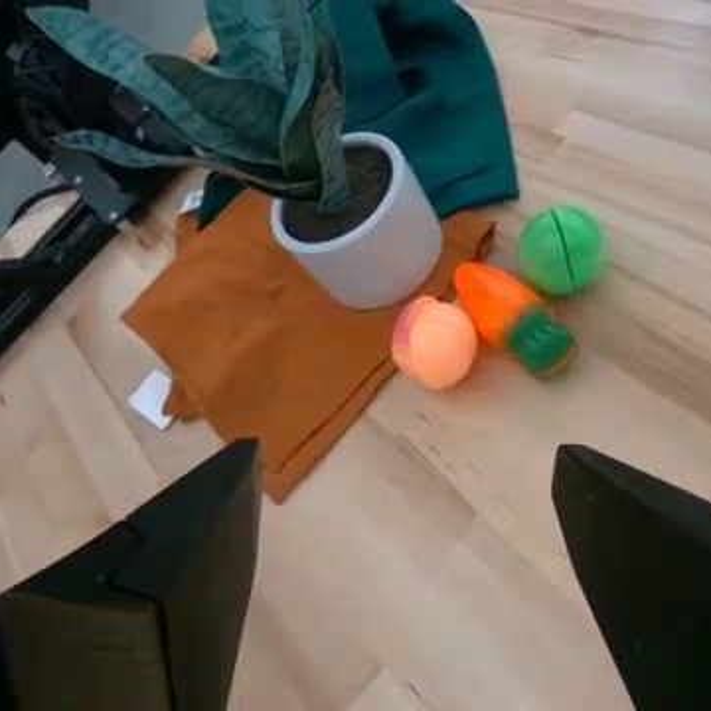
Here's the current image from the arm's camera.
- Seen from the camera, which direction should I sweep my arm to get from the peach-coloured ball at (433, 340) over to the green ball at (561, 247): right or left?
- Right
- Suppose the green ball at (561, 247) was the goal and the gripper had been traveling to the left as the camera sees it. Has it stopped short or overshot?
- Overshot
